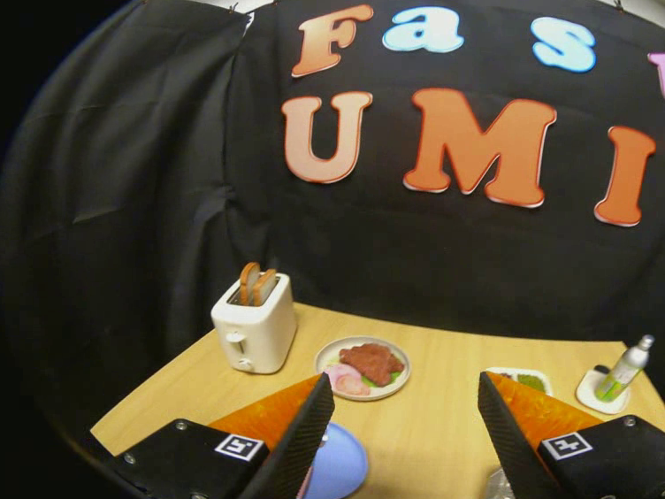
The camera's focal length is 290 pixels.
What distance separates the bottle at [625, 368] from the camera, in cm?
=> I'd say 26.9 cm.
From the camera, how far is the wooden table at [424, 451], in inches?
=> Maybe 12.6 in.
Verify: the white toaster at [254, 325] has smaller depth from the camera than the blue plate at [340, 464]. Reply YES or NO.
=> NO
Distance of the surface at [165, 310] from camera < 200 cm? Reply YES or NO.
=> YES
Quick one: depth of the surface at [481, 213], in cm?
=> 63.1 cm, roughly.
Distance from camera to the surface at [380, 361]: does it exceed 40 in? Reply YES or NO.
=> NO
